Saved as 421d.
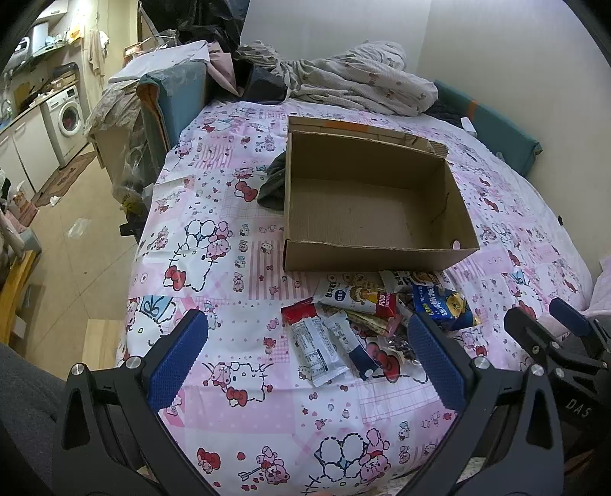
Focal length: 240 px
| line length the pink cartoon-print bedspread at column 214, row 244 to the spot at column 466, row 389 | 34.4 cm |
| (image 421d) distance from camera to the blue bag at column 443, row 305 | 26.3 cm |
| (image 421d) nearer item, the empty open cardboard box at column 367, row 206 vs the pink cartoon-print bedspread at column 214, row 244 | the pink cartoon-print bedspread |
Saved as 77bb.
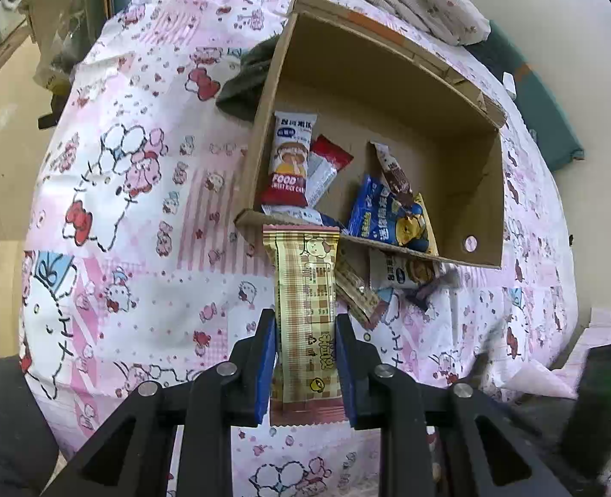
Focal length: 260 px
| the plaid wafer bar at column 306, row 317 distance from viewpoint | 11.1 cm |
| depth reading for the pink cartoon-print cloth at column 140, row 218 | 19.8 cm |
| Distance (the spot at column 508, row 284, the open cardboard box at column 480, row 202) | 19.5 cm |
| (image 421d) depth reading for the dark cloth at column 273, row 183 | 39.8 cm |
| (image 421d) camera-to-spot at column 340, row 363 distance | 24.0 cm |
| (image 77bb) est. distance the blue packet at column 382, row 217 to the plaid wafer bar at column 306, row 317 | 18.9 cm |
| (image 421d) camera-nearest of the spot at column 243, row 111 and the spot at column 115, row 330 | the spot at column 115, row 330 |
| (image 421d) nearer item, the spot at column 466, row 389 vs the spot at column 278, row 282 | the spot at column 466, row 389 |
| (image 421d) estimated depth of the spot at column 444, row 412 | 19.4 cm |
